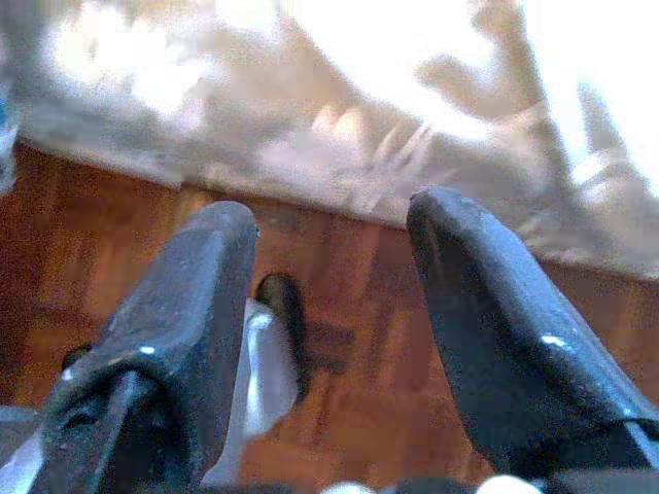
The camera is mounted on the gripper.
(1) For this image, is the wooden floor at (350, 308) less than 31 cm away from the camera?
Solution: No
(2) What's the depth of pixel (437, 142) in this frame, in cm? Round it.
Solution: Its depth is about 29 cm.
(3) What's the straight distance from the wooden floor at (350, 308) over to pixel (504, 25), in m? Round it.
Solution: Somewhere around 0.51 m.
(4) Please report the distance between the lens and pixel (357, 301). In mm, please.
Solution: 698 mm from the camera.
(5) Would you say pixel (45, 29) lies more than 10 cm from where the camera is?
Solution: Yes
